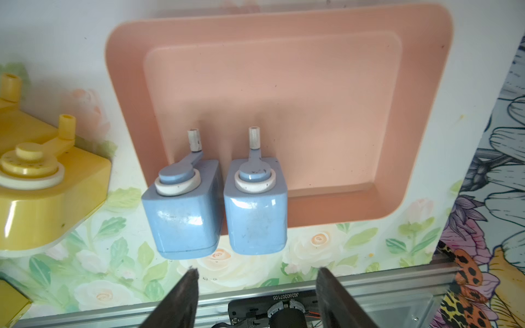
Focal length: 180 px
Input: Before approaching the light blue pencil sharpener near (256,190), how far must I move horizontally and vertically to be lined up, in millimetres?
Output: left: 3 mm, up: 10 mm
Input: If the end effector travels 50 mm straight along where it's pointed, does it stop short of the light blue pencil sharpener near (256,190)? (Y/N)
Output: Y
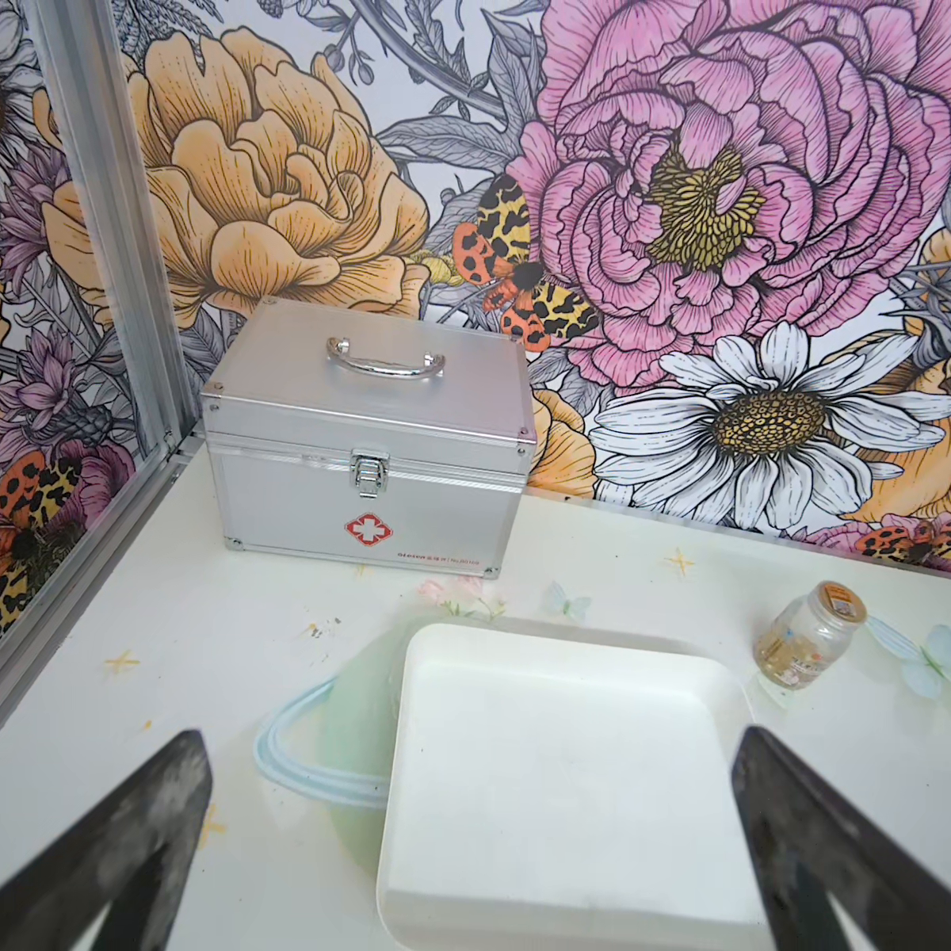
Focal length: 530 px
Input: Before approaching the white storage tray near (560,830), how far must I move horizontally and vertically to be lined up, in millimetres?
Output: right: 56 mm, down: 292 mm
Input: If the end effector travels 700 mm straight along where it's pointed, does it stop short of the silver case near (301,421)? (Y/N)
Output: N
